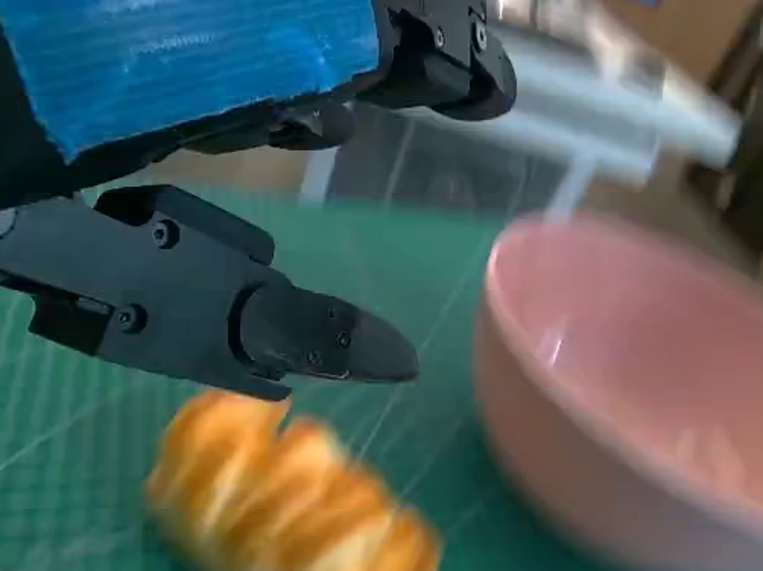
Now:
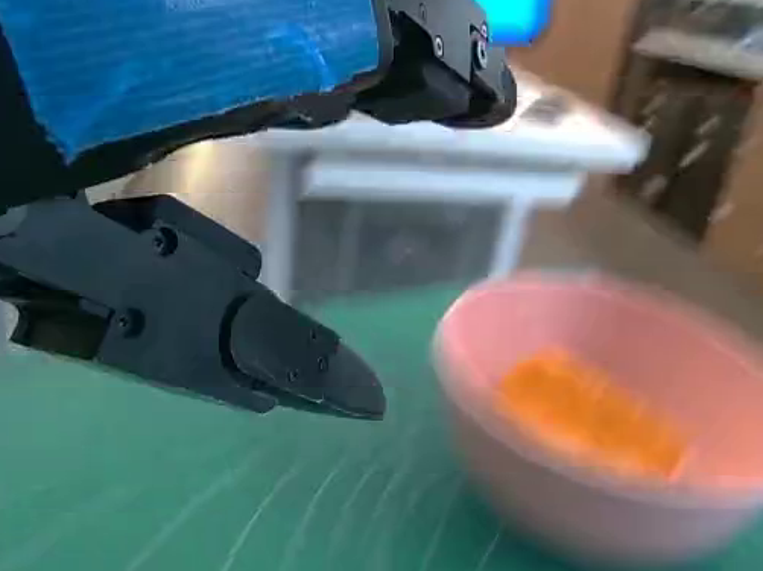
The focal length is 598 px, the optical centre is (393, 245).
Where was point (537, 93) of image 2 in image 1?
[634, 46]
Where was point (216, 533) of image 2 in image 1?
[163, 409]
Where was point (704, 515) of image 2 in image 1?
[750, 546]
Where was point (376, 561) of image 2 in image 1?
hidden
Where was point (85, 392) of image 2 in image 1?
hidden
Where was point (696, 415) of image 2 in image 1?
[746, 422]
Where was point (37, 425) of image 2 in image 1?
hidden
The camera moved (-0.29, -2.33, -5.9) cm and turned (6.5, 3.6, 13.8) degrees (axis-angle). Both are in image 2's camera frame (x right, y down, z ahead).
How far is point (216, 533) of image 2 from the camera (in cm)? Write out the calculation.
Same point in image 1: (163, 409)
Lens distortion: small
Corrected for the turn = (163, 409) rotated by (-6.5, -3.6, -13.8) degrees = (166, 549)
Shift in x = 166 - 216 = -50 px
Pixels from centre = 166 - 393 = -227 px
Depth = (focal length * move right - pixels from centre * move ahead) / shift = (598 * (-0.29) - (-227) * (-5.9)) / (-50) = (-173.42 - 1339.3) / (-50) = -1512.72 / (-50) = 30.3 cm
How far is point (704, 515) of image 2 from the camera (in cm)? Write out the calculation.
Same point in image 1: (750, 546)
Lens distortion: small
Corrected for the turn = (750, 546) rotated by (-6.5, -3.6, -13.8) degrees = (789, 528)
Shift in x = 789 - 704 = 85 px
Pixels from centre = 789 - 393 = 396 px
Depth = (focal length * move right - pixels from centre * move ahead) / shift = (598 * (-0.29) - 396 * (-5.9)) / 85 = (-173.42 - (-2336.4)) / 85 = 2162.98 / 85 = 25.4 cm
